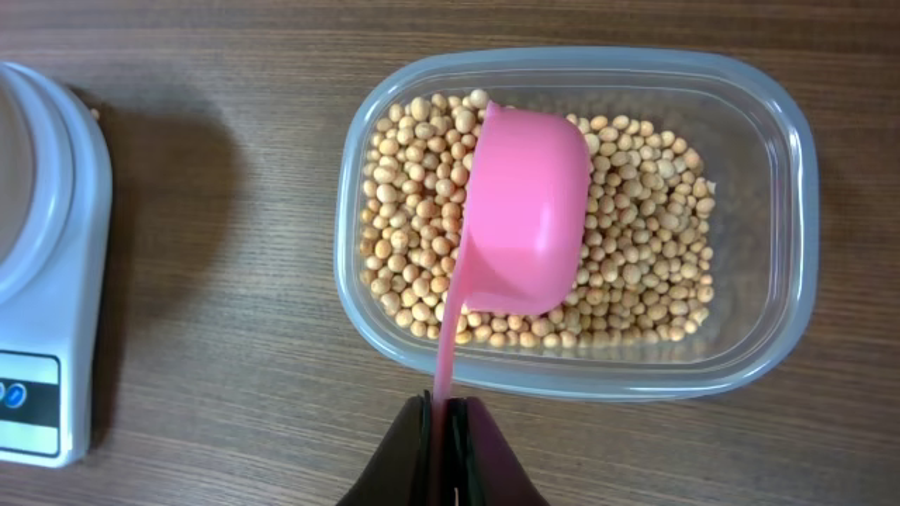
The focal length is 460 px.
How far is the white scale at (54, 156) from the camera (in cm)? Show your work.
Actual size ≈ 20.7 cm
Edges: (55, 83), (55, 465)
Size in pixels = 465 - 83 = 382 px
Depth = focal length × actual size / size in pixels = 460 × 20.7 / 382 = 24.9 cm
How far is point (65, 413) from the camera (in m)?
0.238
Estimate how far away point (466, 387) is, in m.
0.225
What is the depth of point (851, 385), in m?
0.200
